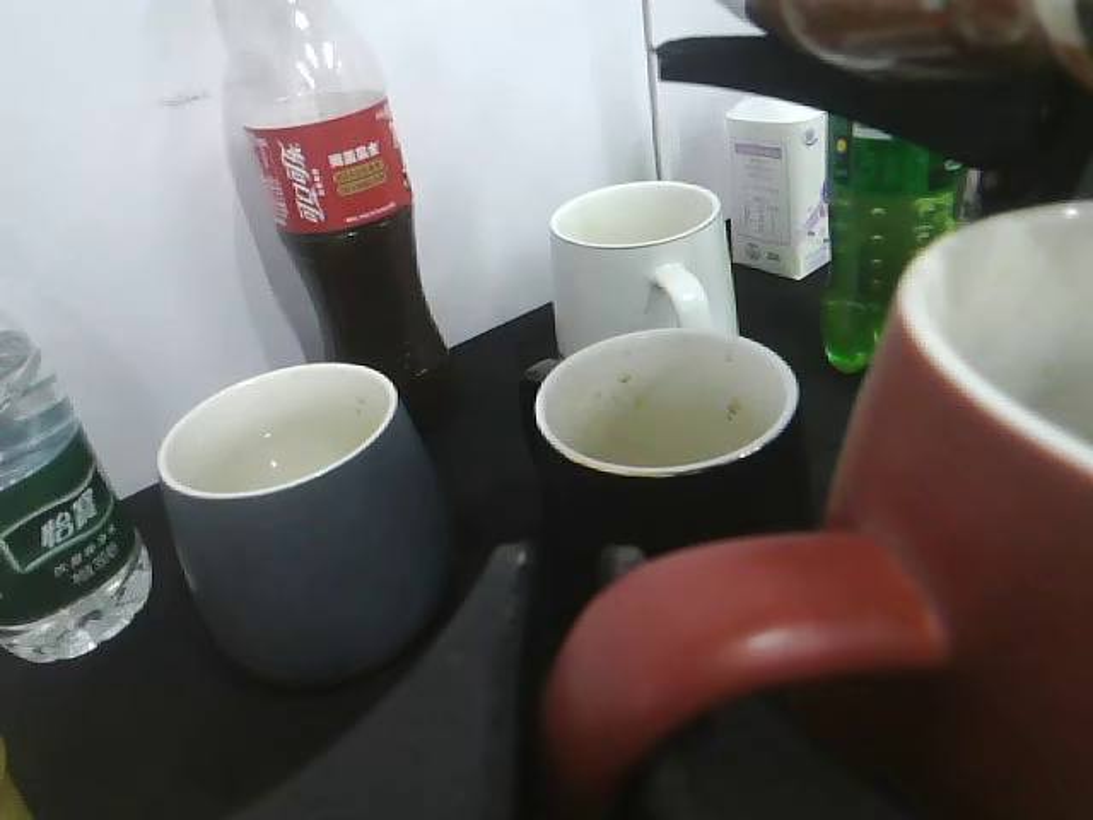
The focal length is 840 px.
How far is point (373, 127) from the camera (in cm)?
33.9
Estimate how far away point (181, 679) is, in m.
0.291
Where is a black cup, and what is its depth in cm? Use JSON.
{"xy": [666, 445], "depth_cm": 29.8}
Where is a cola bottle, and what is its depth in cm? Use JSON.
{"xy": [350, 224], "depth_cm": 34.8}
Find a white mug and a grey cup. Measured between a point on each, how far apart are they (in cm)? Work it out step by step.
White mug: at (641, 257), depth ≈ 35.7 cm
Grey cup: at (309, 515), depth ≈ 25.0 cm
Difference across the image ≈ 14.4 cm
Depth difference = 35.7 - 25.0 = 10.7 cm
Distance = sqrt(difference across the image^2 + depth difference^2) = sqrt(14.4^2 + 10.7^2) = 17.9 cm
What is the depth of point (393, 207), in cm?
35.6
